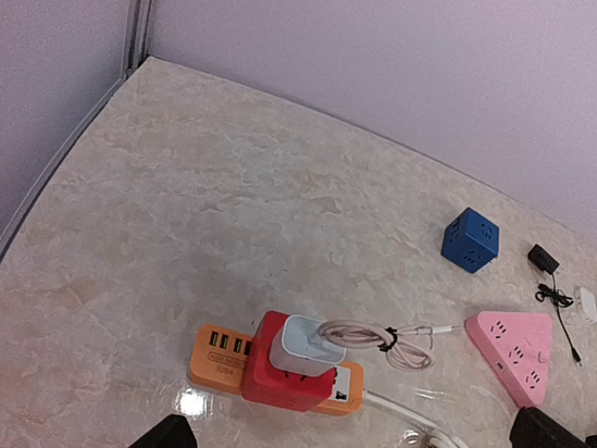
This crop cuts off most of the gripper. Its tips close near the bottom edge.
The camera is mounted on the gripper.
Query: What direction, left or right, puts the gripper in line with the orange power strip located at 216,360?
A) left
B) right
Result: A) left
Query: gripper pushed 26 cm where it points... still short of the orange power strip located at 216,360?
A) No
B) Yes
Result: A) No
Query: How far away from the fingertips is the white plug located at 305,347?
A) 8.2 cm
B) 14.5 cm
C) 25.7 cm
D) 45.5 cm
Result: B) 14.5 cm
Query: how much to nudge the hand left or right for the red socket block located at 283,380
A) left: 4.6 cm
B) right: 4.6 cm
Result: A) left: 4.6 cm
